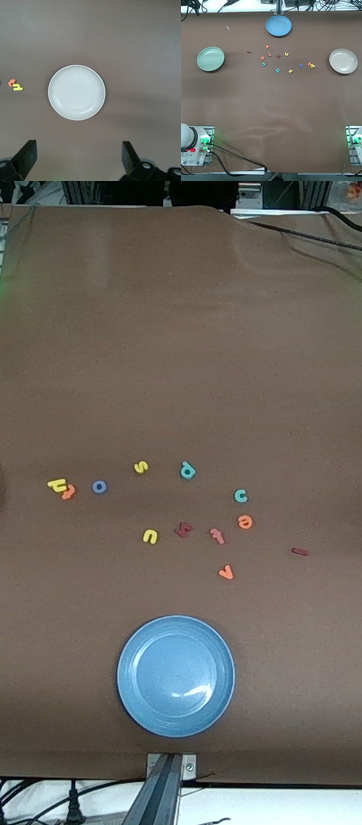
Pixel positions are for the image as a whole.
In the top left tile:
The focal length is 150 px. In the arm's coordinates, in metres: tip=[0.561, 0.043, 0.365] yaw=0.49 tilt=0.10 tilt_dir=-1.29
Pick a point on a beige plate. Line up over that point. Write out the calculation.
Beige plate: pixel (76, 92)
Spot straight below the gripper: (88, 85)
Gap right in the image ≈ -0.040 m
Gap up in the image ≈ -0.025 m
Image right, in the arm's axes = (cos(yaw), sin(yaw)) = (cos(0.49), sin(0.49)) = (0.882, 0.471)
Image up, in the arm's axes = (-sin(yaw), cos(yaw)) = (-0.471, 0.882)
Move = gap right · image right + gap up · image up = -0.040 · (0.882, 0.471) + (-0.025) · (-0.471, 0.882) = (-0.024, -0.041) m
New position = tip + move = (0.561, 0.043) + (-0.024, -0.041) = (0.537, 0.002) m
Length of the move = √((-0.024)² + (-0.041)²) = 0.048 m
Lined up before moving (within 0.02 m)? 0.048 ≥ 0.02, so no
